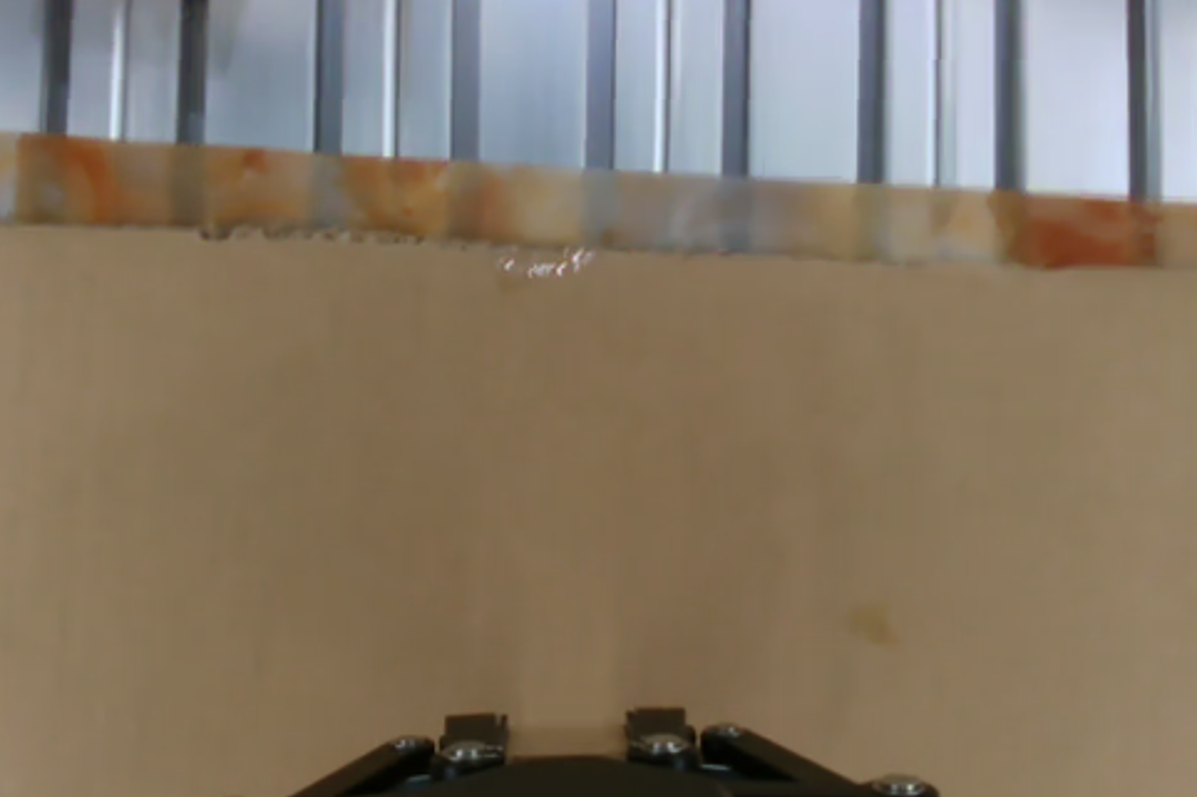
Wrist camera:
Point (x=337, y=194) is 0 mm above the work surface.
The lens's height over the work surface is 317 mm.
